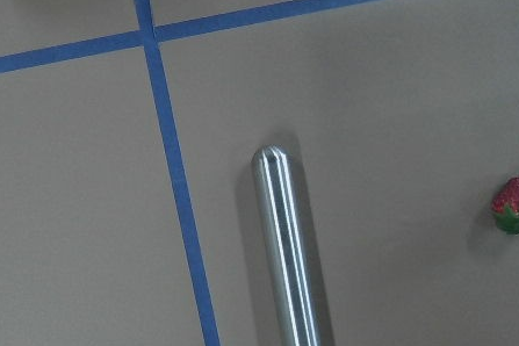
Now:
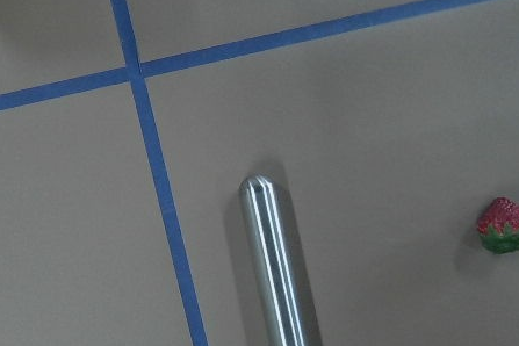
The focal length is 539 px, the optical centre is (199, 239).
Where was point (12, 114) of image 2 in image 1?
[21, 75]
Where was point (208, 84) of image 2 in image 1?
[223, 50]
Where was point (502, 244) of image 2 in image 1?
[517, 224]
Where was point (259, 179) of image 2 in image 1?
[273, 150]
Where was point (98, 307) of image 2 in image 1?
[104, 276]
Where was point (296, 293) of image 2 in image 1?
[306, 267]
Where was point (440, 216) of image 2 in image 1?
[455, 194]
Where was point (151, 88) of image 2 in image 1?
[165, 53]
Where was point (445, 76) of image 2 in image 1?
[465, 50]
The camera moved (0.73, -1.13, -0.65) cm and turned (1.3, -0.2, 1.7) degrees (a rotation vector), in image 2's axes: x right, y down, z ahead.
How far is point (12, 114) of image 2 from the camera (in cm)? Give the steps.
Match in image 1: (21, 75)
Lens distortion: small
Corrected for the turn = (21, 75) rotated by (-1.3, 0.2, -1.7) degrees = (20, 94)
Shift in y = 94 - 114 = -20 px
Pixels from centre = 94 - 239 = -145 px
Depth = (focal length * move down - pixels from centre * move ahead) / shift = (539 * (-1.13) - (-145) * (-0.65)) / (-20) = (-609.07 - 94.25) / (-20) = -703.32 / (-20) = 35.2 cm
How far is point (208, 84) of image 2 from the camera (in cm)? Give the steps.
Match in image 1: (223, 50)
Lens distortion: small
Corrected for the turn = (223, 50) rotated by (-1.3, 0.2, -1.7) degrees = (219, 63)
Shift in y = 63 - 84 = -21 px
Pixels from centre = 63 - 239 = -176 px
Depth = (focal length * move down - pixels from centre * move ahead) / shift = (539 * (-1.13) - (-176) * (-0.65)) / (-21) = (-609.07 - 114.4) / (-21) = -723.47 / (-21) = 34.5 cm
